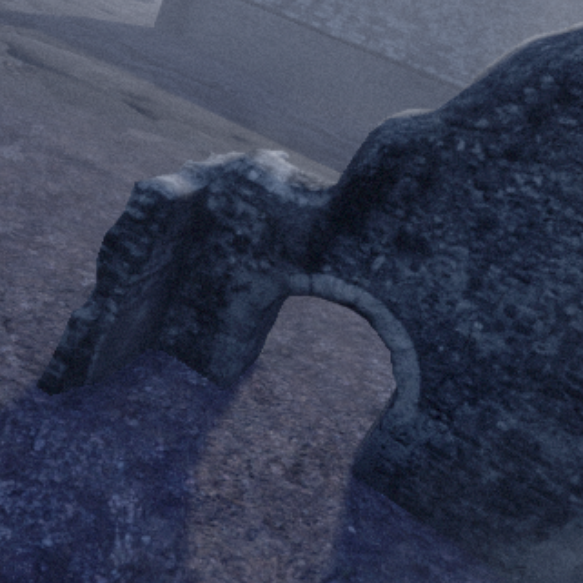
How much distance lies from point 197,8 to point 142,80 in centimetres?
1395

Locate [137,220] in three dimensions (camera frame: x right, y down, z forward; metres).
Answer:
(-1.14, -0.52, 4.10)

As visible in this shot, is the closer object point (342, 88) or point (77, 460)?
point (77, 460)

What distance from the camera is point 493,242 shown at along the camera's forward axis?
14.0 feet

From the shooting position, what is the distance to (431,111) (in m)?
4.30

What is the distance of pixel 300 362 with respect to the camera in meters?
6.32

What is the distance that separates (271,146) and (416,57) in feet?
46.3

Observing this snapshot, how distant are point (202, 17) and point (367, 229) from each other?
26.6 metres

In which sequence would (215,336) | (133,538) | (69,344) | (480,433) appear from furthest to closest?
(215,336) → (480,433) → (69,344) → (133,538)

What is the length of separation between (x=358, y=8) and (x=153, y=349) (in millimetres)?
25763

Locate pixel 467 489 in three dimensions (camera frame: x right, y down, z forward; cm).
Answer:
(130, 150, 482)

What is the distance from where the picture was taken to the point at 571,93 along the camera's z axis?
3.87 meters

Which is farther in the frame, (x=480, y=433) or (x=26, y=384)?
(x=480, y=433)

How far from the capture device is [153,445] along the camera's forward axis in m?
4.32

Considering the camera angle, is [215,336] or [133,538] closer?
[133,538]

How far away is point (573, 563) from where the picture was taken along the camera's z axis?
15.5 ft

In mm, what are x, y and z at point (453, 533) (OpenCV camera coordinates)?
(1226, 1899, 4974)

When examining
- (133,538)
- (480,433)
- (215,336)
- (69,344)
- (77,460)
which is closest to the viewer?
(133,538)

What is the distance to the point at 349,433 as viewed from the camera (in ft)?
18.4

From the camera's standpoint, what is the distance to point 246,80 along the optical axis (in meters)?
23.9

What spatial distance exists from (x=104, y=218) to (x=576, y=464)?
5583 millimetres

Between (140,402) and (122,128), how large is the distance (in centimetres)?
786

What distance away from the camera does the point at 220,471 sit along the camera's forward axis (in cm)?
443
